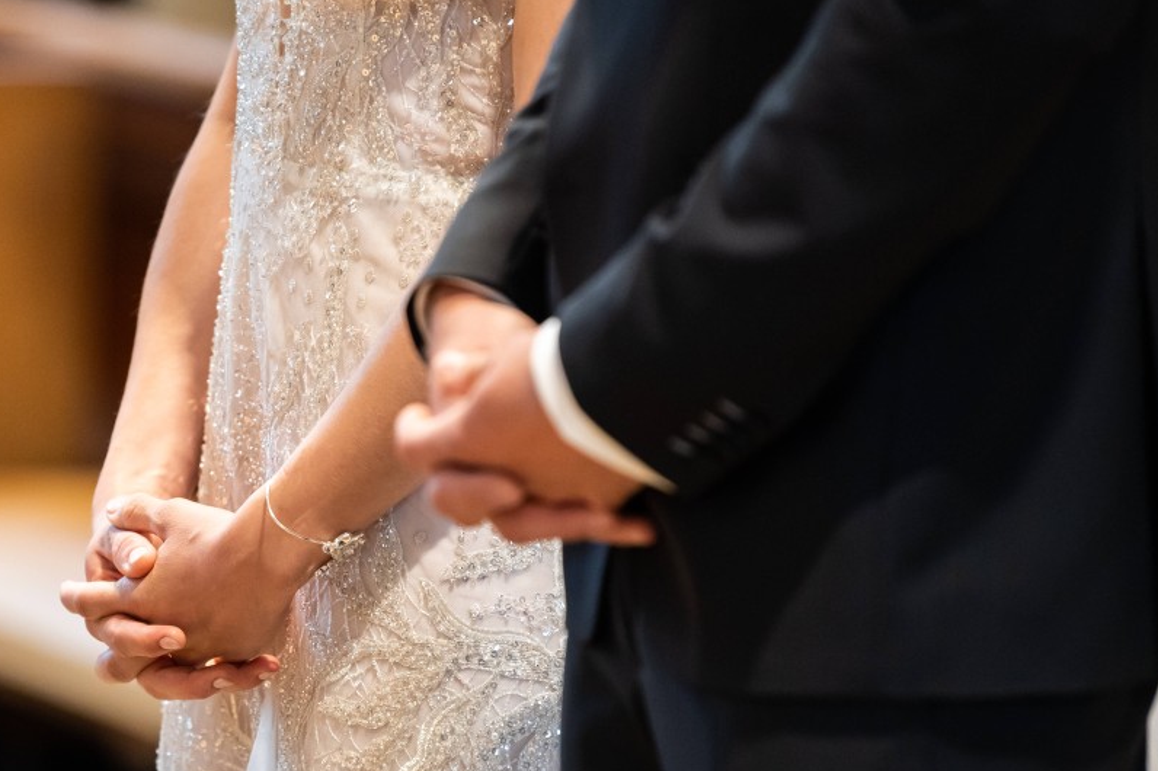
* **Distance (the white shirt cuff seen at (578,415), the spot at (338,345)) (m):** 0.46
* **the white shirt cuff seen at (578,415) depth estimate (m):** 1.77
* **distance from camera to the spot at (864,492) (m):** 1.76
